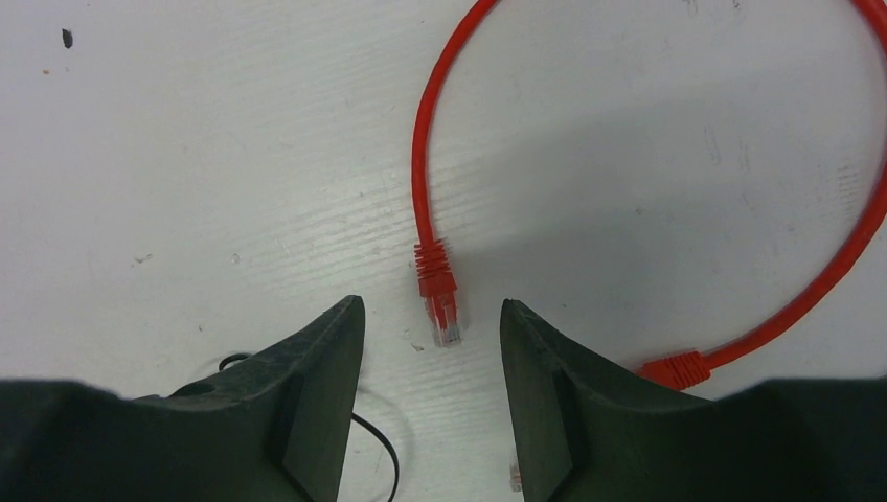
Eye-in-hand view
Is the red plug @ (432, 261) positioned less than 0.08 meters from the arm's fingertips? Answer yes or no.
Yes

